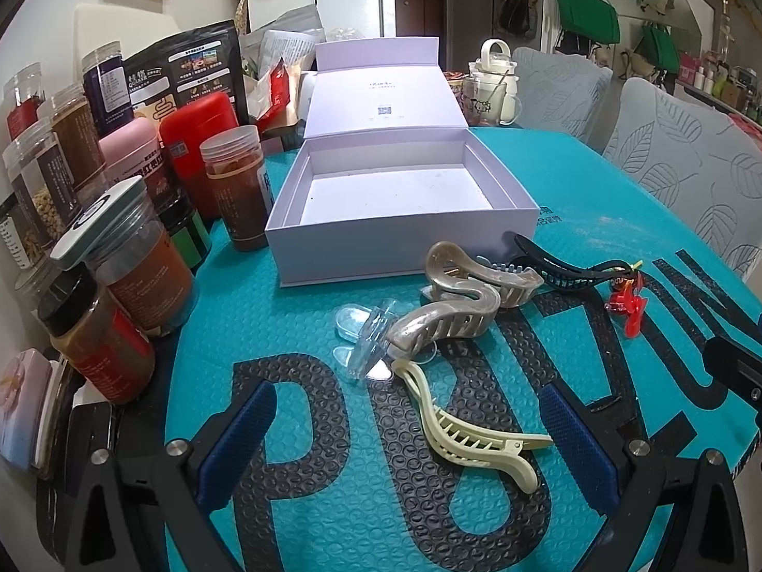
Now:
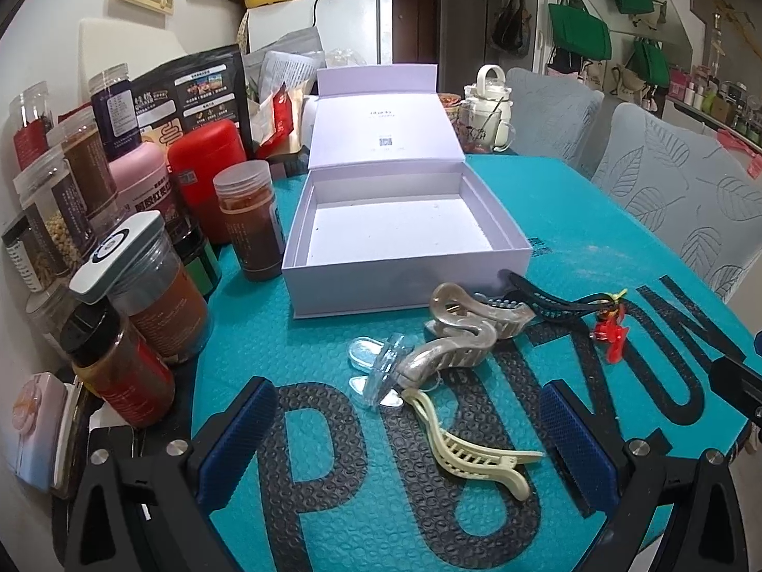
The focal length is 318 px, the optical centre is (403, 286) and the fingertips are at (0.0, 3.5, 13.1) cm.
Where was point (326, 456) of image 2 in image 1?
[304, 436]
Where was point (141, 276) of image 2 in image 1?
[122, 243]
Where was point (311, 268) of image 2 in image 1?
[297, 228]
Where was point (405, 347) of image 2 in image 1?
[398, 314]
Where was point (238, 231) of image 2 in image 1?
[224, 198]
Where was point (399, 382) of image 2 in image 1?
[389, 352]
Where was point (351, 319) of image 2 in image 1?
[341, 287]
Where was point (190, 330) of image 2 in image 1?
[171, 300]
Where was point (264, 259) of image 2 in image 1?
[253, 227]
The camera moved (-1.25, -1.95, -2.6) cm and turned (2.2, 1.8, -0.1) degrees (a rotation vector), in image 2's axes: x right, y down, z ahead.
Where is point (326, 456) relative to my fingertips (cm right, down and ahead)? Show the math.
Same point in image 1: (304, 436)
Lens distortion: large, but it has little effect on this depth
With the camera's turn undone = (304, 436) rotated by (-2.2, -1.8, 0.1) degrees = (291, 453)
Shift in x = 291 - 326 = -35 px
Pixels from centre = 291 - 403 = -112 px
Depth = (focal length * move right - pixels from centre * move ahead) / shift = (318 * (-1.25) - (-112) * (-2.6)) / (-35) = (-397.5 - 291.2) / (-35) = -688.7 / (-35) = 19.7 cm
Right of the camera: about -5.5 cm
Down from the camera: about 12.0 cm
From the fingertips = (right, down, depth) - fingertips = (-5.5, 12.0, 19.7) - (0.0, 3.5, 13.1) = (-5.5, 8.5, 6.6) cm
Between the fingers? no
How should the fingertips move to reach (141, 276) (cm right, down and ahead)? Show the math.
Same point in image 1: (122, 243)
Lens distortion: too large to triangulate
Depth: about 18.4 cm
Right of the camera: about -20.3 cm
Down from the camera: about -0.8 cm
From the fingertips = (right, down, depth) - fingertips = (-20.3, -0.8, 18.4) - (0.0, 3.5, 13.1) = (-20.3, -4.3, 5.3) cm
Between the fingers? no
